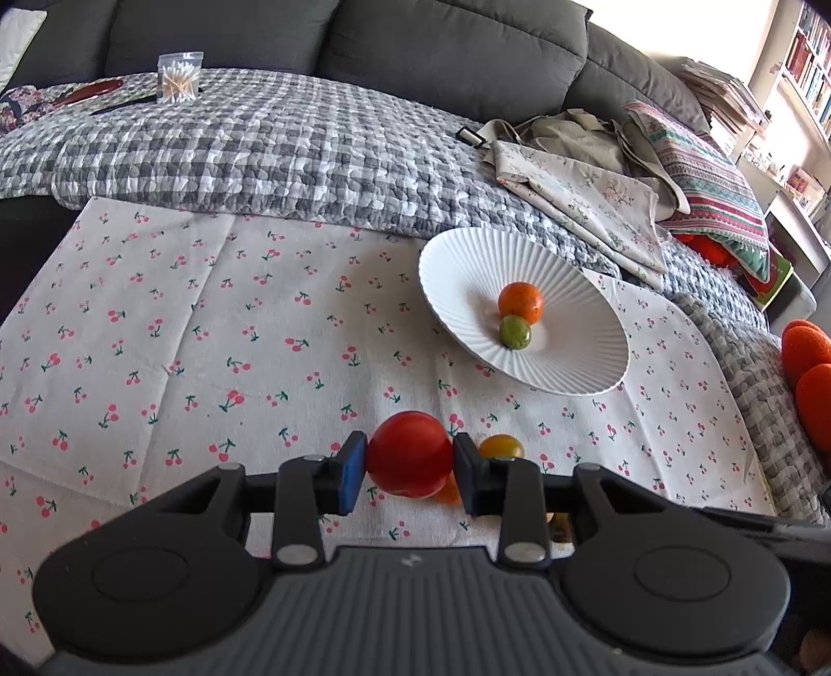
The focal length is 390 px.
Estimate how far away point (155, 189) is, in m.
0.320
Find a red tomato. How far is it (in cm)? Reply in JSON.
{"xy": [411, 449], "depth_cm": 13.7}
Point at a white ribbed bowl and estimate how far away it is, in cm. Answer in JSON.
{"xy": [578, 350], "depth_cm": 34.4}
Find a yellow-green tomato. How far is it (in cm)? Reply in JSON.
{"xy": [500, 444], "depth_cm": 24.8}
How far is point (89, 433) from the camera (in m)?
0.179
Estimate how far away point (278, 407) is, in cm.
24.2
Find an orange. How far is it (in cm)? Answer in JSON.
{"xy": [520, 299], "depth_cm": 33.7}
